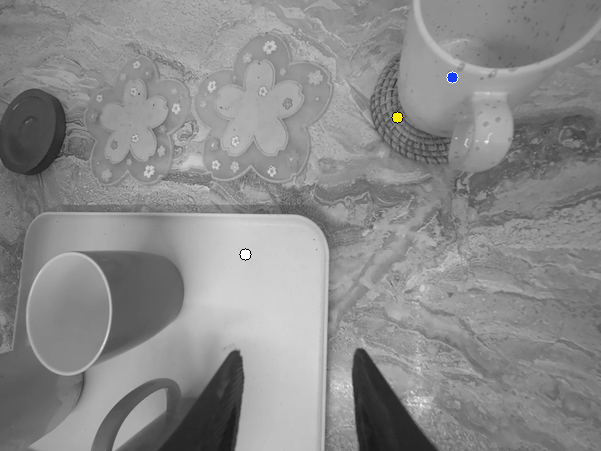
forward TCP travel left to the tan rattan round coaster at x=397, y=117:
7.0 inches
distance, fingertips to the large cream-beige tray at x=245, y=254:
6.6 inches
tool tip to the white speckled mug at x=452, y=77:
6.1 inches
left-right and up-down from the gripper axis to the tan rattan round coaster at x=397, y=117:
Right by 3.7 inches / up by 2.4 inches
